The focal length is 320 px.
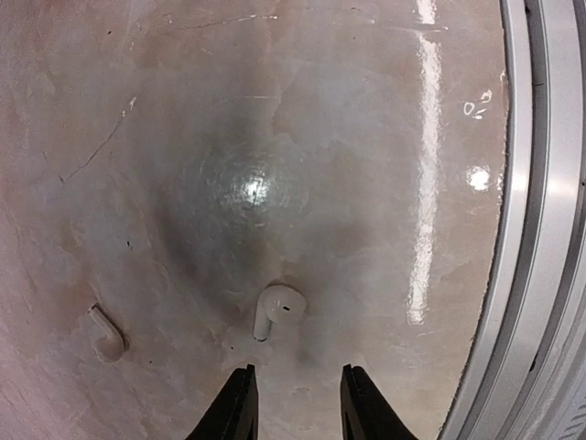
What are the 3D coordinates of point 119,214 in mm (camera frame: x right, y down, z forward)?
(-79, -3, 133)

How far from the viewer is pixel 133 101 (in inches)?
4.65

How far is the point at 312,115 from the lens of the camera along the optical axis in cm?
11.2

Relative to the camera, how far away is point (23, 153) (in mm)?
133

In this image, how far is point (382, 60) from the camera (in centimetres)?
10.3

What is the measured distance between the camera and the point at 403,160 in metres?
0.111

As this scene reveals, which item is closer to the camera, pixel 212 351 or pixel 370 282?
pixel 370 282

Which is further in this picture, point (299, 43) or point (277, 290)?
point (277, 290)

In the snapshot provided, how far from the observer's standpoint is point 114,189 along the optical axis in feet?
0.426

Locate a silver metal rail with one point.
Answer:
[540,229]

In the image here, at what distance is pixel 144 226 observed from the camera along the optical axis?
133 mm

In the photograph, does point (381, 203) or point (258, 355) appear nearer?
point (381, 203)

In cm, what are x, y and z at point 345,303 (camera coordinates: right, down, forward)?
(2.1, 3.4, 12.9)

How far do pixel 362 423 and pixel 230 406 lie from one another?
33 mm

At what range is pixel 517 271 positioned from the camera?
0.382 feet

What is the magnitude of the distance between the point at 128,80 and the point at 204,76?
0.036 meters

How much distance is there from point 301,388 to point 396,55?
152 millimetres

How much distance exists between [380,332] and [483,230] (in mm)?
61
